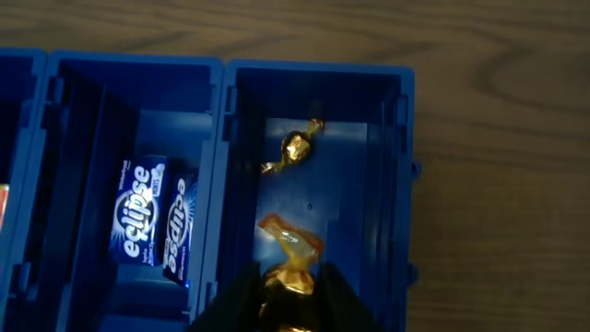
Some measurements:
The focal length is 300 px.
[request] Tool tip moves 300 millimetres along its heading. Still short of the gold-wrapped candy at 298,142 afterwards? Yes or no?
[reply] no
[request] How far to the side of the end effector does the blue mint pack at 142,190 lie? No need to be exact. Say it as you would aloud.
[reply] left: one hundred eight millimetres
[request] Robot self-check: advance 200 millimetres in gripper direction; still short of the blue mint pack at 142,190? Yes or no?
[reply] no
